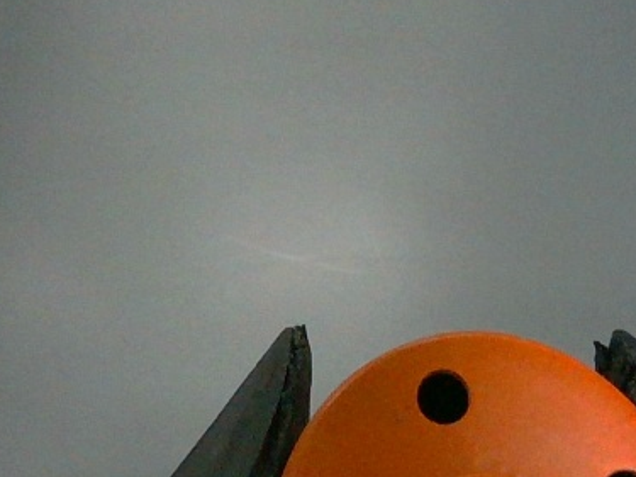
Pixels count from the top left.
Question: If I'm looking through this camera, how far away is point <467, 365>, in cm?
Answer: About 7.8cm

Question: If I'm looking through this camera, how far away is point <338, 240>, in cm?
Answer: About 117.4cm

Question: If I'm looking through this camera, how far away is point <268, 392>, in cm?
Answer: About 8.2cm

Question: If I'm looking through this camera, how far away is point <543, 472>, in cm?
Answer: About 7.2cm

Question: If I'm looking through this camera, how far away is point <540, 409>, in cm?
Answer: About 7.5cm

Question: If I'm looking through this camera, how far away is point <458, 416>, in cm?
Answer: About 7.7cm

